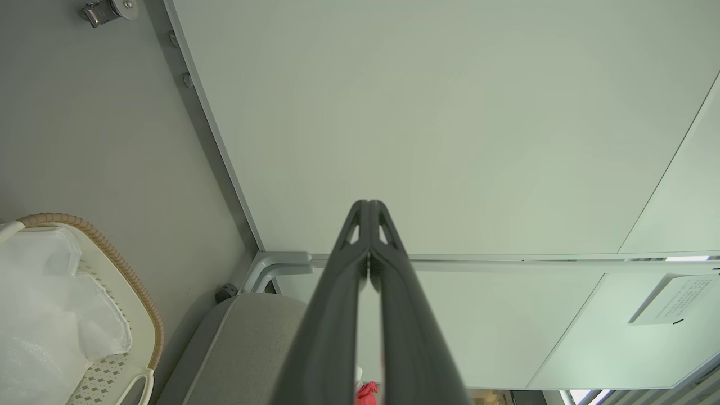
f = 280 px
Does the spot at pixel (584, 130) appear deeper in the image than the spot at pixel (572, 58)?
yes
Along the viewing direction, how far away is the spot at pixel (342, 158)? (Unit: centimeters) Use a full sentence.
From the lens, the spot at pixel (342, 158) is about 72.5 cm away.
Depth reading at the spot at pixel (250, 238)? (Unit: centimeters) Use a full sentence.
In this image, the depth of the spot at pixel (250, 238) is roughly 97.0 cm.
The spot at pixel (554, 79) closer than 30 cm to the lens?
no
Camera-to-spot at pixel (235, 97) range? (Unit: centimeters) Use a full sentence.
Along the camera's viewing axis, the spot at pixel (235, 97) is 64.4 cm out.
